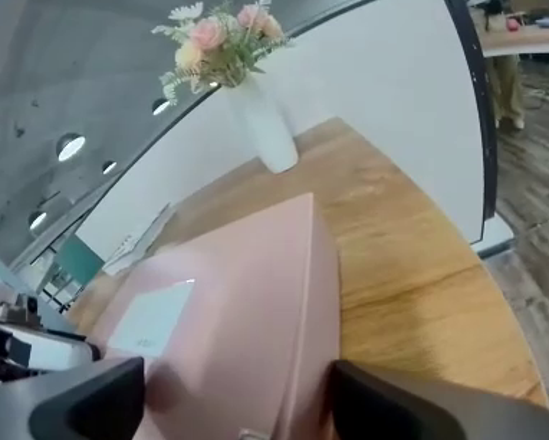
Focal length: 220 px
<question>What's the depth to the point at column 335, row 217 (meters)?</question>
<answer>Its depth is about 0.230 m.</answer>
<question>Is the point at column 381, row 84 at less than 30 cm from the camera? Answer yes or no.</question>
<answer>no</answer>
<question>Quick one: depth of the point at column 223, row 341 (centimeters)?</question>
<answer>7.4 cm, roughly.</answer>
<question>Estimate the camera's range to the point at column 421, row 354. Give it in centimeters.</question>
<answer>About 9.4 cm from the camera.</answer>
